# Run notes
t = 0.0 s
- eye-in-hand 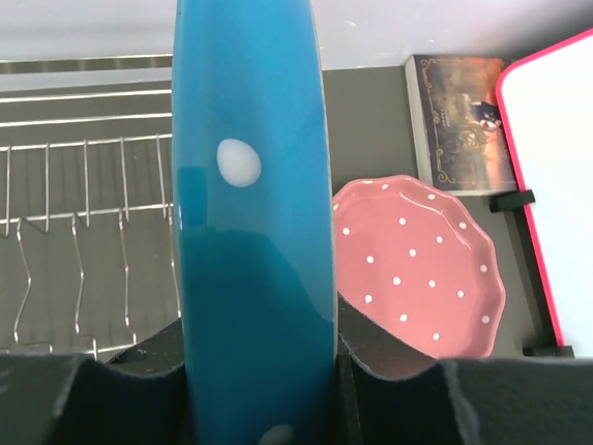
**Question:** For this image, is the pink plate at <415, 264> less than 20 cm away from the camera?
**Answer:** No.

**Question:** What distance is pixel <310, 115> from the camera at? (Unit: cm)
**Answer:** 7.3 cm.

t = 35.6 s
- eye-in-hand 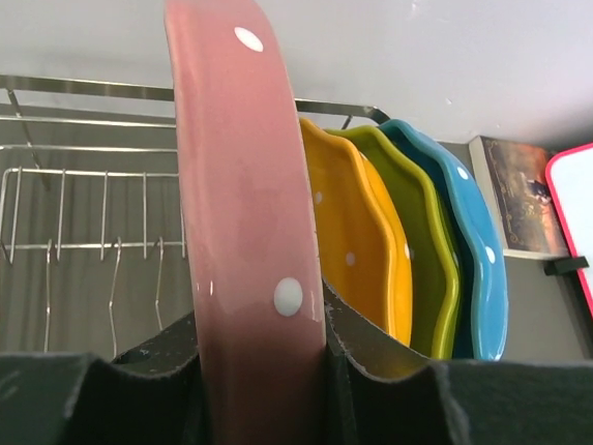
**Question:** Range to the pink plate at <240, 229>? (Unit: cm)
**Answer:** 7.4 cm.

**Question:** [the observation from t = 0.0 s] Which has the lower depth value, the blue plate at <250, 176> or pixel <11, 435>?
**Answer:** Pixel <11, 435>.

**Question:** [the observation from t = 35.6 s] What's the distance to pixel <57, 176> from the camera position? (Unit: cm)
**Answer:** 32.9 cm.

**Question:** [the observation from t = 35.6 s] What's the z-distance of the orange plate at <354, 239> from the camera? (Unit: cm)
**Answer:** 19.1 cm.

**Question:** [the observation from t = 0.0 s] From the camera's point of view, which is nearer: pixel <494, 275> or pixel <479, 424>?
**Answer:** Pixel <479, 424>.

